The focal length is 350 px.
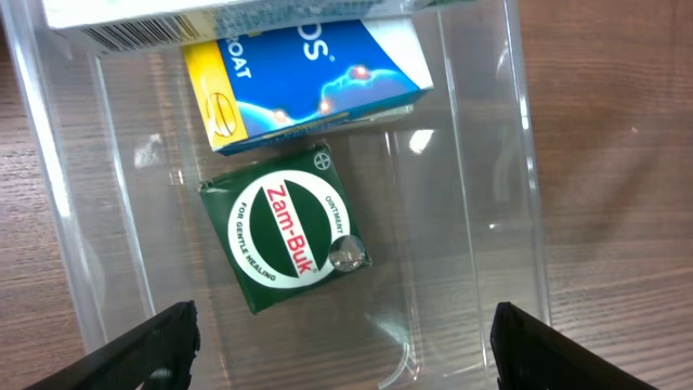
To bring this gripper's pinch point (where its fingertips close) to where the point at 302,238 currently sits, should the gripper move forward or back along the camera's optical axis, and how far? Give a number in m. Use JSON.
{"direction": "forward", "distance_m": 0.070}

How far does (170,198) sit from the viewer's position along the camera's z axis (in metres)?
0.178

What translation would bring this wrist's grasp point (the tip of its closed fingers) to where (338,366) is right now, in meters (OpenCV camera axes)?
(-0.004, 0.065, 0.107)

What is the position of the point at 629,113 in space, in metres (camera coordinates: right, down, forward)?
(0.199, -0.058, 0.246)

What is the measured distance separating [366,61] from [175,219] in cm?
12.4

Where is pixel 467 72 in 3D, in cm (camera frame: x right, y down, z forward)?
(7.3, -7.6, 21.4)

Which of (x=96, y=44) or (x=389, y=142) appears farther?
(x=389, y=142)

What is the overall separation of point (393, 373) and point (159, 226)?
0.157 meters

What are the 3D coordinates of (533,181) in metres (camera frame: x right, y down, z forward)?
(0.122, -0.009, 0.229)

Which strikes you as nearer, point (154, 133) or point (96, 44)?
point (96, 44)

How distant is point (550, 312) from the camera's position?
0.237 m

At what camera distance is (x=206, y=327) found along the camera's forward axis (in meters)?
0.184

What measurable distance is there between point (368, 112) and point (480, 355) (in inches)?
7.07

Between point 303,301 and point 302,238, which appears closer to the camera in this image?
point 302,238

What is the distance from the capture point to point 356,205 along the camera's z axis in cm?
20.1

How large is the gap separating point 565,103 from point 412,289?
0.527ft

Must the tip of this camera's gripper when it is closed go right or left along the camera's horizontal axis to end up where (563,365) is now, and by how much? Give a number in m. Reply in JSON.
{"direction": "right", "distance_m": 0.042}

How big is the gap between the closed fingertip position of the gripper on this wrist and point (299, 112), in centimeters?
6.9

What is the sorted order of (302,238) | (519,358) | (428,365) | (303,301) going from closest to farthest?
1. (519,358)
2. (302,238)
3. (303,301)
4. (428,365)

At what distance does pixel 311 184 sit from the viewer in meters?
0.163

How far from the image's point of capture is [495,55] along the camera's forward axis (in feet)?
0.716

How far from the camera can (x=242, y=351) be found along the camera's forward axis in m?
0.189

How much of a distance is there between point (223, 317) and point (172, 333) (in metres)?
0.112

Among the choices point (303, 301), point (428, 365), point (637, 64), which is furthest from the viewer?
point (637, 64)

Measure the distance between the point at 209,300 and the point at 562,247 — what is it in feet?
0.740

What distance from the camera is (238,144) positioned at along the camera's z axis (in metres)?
0.120

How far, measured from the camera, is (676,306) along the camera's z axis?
0.264 m
